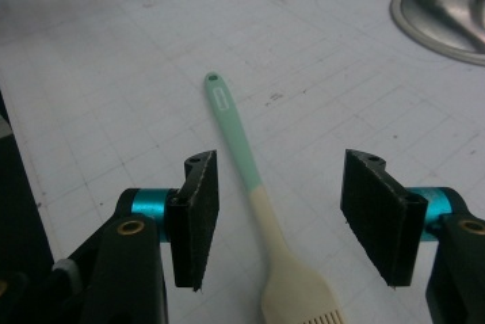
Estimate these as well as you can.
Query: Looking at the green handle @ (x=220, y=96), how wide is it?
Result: 1.4 cm
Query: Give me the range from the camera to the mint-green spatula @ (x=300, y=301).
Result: 12.4 cm
